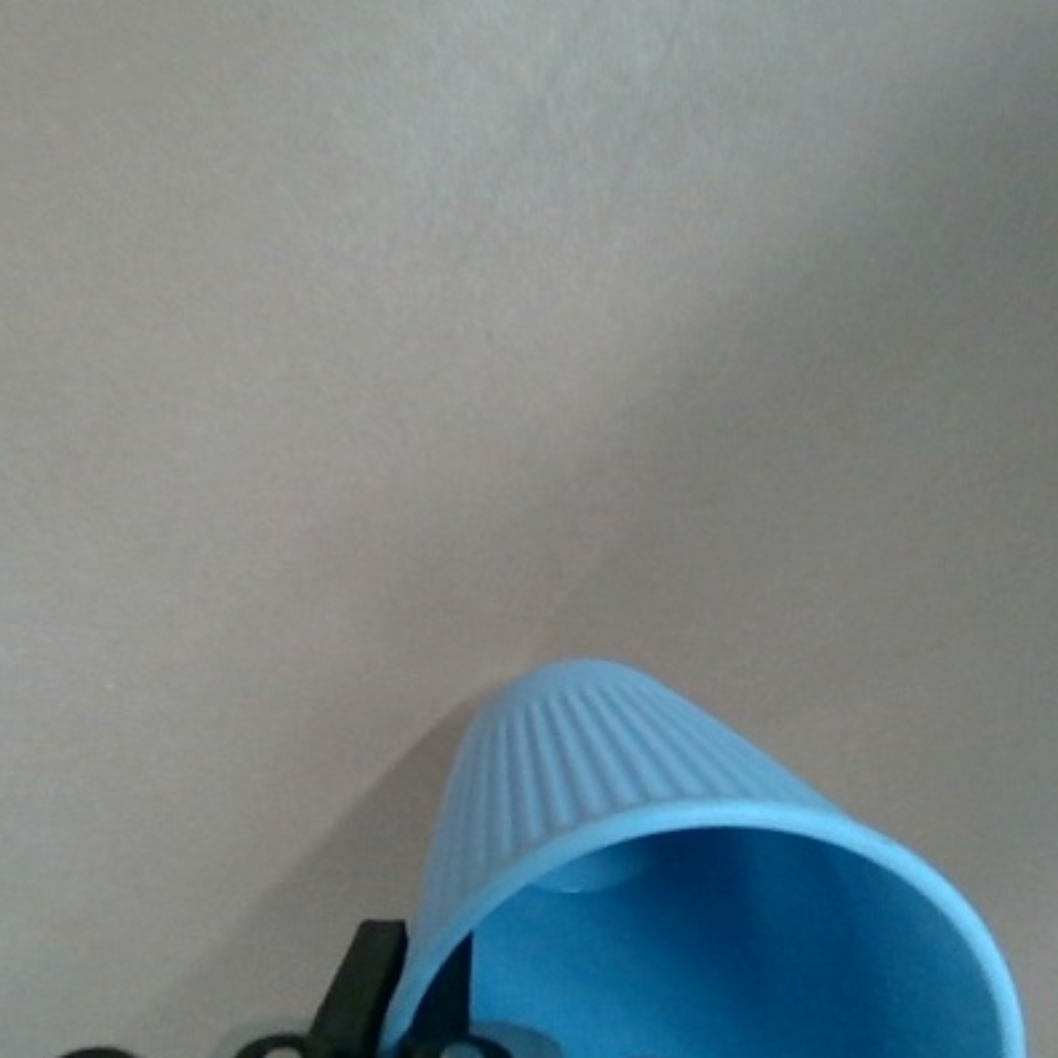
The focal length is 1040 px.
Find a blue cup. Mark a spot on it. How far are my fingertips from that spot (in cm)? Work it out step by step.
Where the fingertips would meet: pixel (404, 1022), depth ≈ 16.4 cm
Blue cup: pixel (659, 899), depth ≈ 23.6 cm
Forward = object depth - fingertip depth = 23.6 - 16.4 = 7.2 cm
Right of the fingertips ≈ 5.4 cm
Down from the fingertips ≈ -0.1 cm
Total distance = √(forward² + right² + down²) = √(7.2² + 5.4² + (-0.1)²) = 9.0 cm
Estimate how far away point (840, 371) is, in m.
0.26
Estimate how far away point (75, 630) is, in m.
0.24
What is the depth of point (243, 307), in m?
0.23
